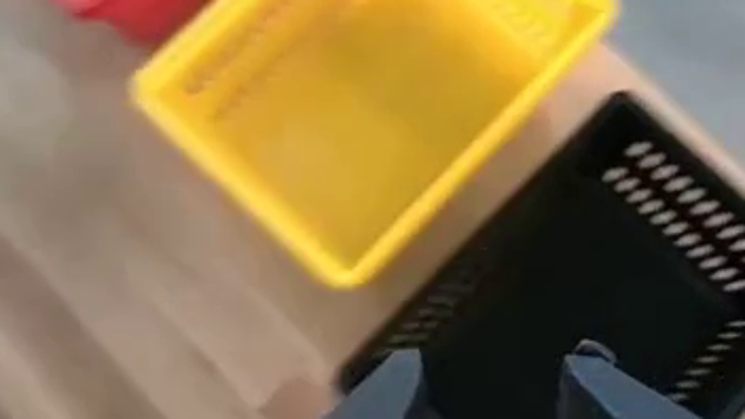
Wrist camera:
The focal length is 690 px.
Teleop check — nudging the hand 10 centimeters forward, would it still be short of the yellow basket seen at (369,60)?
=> Yes
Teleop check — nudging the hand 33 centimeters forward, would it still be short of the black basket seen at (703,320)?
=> No
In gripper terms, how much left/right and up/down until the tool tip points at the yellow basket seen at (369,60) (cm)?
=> left by 4.2; up by 2.8
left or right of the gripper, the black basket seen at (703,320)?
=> right
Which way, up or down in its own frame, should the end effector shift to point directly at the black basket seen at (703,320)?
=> down
